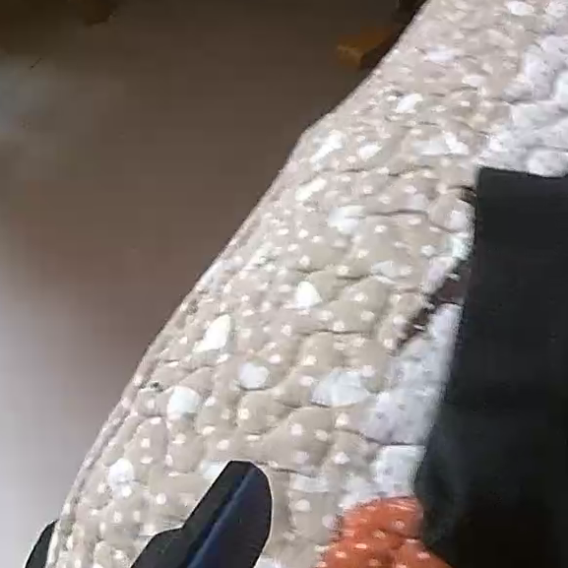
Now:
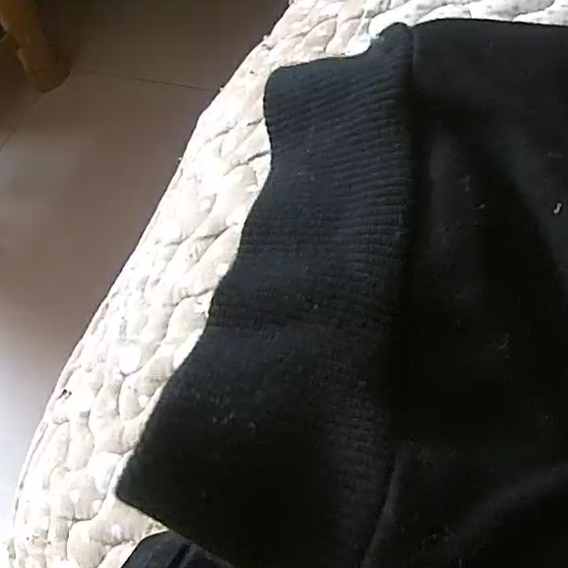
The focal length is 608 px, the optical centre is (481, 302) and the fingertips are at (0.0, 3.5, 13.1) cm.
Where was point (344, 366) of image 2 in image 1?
[548, 457]
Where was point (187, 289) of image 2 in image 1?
[325, 324]
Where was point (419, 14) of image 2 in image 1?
[557, 116]
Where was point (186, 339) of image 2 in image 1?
[329, 375]
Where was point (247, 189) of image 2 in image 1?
[394, 244]
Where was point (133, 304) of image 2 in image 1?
[244, 317]
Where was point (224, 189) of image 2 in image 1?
[363, 234]
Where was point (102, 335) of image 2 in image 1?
[199, 335]
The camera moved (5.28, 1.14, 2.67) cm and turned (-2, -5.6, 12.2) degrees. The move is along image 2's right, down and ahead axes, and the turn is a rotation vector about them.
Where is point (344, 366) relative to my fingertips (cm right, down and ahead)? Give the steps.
In image 1: (548, 457)
Lens distortion: small
With the camera's turn undone = (548, 457) rotated by (2, 5.6, -12.2) degrees = (637, 413)
Shift in x = 637 − 344 = 293 px
Pixels from centre = 637 − 481 = 156 px
Depth = (focal length × move right − pixels from centre × move ahead) / shift = (608 × 5.28 − 156 × 2.67) / 293 = (3210.24 − 416.52) / 293 = 2793.72 / 293 = 9.5 cm
Right of the camera = (x − centre x) × depth / focal length = (344 − 481) × 9.5 / 608 = -2.1 cm
Down from the camera = (y − centre y) × depth / focal length = (366 − 302) × 9.5 / 608 = 1.0 cm
Offset = (right, down, depth) − fingertips = (-2.1, 1.0, 9.5) − (0.0, 3.5, 13.1) = (-2.1, -2.5, -3.6) cm
Would the fingertips close on that exact spot? no
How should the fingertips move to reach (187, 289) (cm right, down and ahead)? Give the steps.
In image 1: (325, 324)
Lens distortion: too large to triangulate
Depth ≈ 15.2 cm
Right of the camera ≈ -8.0 cm
Down from the camera ≈ -0.3 cm
Offset = (right, down, depth) − fingertips = (-8.0, -0.3, 15.2) − (0.0, 3.5, 13.1) = (-8.0, -3.8, 2.1) cm
Would the fingertips close on that exact spot? no
